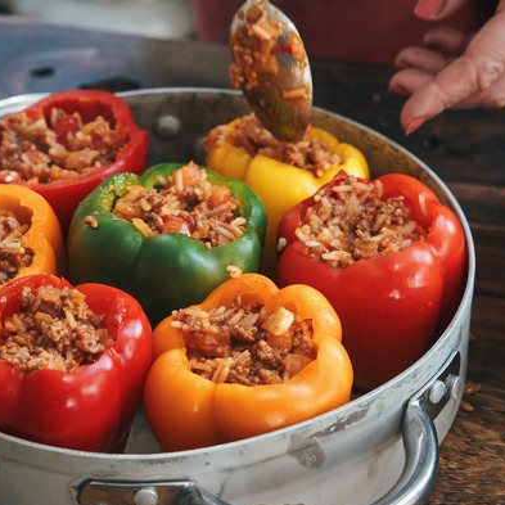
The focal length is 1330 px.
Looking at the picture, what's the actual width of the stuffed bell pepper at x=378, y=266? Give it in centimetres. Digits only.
8.4
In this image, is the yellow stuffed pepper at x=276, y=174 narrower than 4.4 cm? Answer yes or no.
No.
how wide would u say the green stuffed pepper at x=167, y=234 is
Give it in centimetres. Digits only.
9.1
